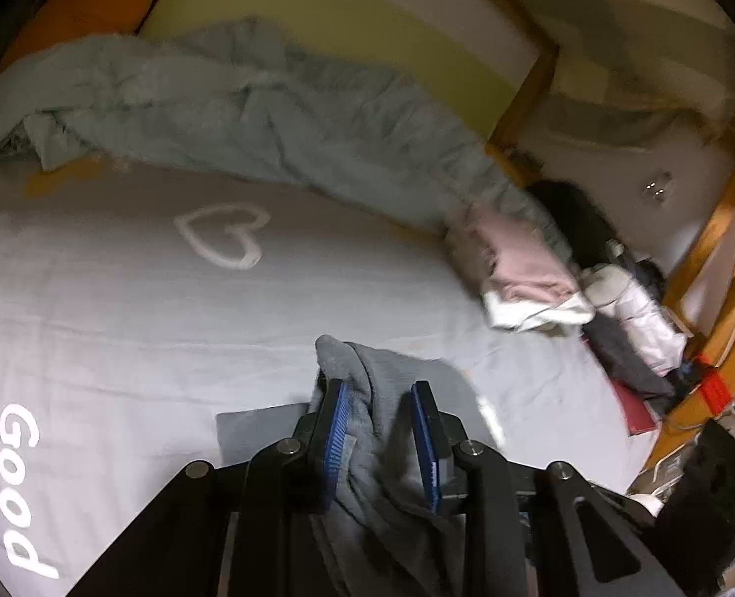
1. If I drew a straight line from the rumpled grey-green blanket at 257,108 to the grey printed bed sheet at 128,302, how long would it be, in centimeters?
Approximately 41 cm
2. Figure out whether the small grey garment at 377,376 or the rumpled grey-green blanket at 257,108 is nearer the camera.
The small grey garment
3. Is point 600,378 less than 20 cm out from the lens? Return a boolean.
False
